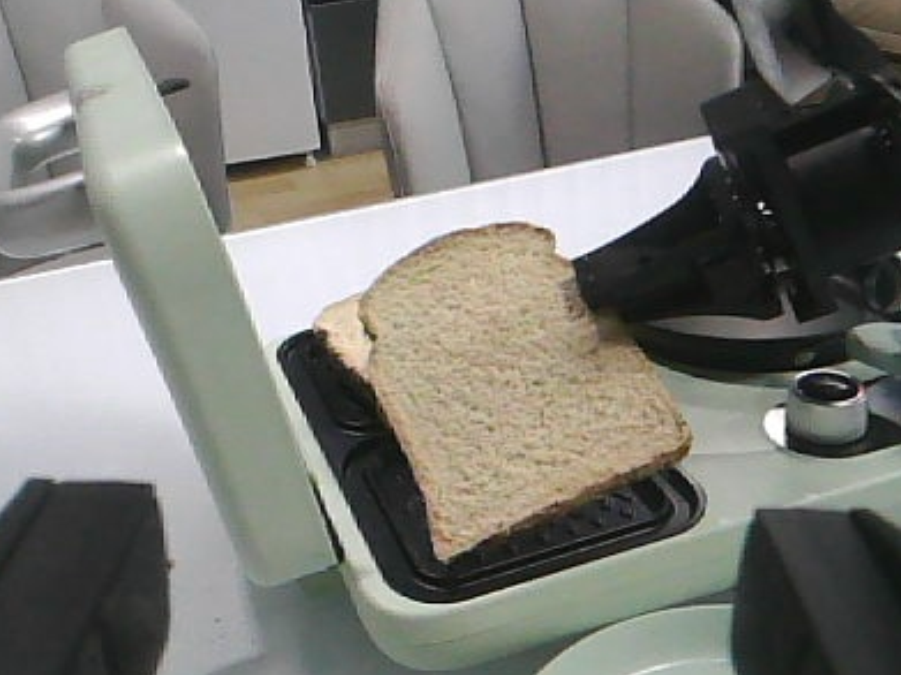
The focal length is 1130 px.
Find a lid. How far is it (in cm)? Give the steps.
Position in the image: (146, 196)
Endpoints: (144, 328), (240, 290)
Size in pixels = sqrt((240 - 144)^2 + (328 - 290)^2) = 103 px
Actual size: about 3.1 cm
Distance = focal length * actual size / size in pixels = 1130 * 3.1 / 103 = 34.0 cm
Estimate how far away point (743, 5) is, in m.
0.44
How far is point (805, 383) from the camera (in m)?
0.49
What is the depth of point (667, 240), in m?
0.45
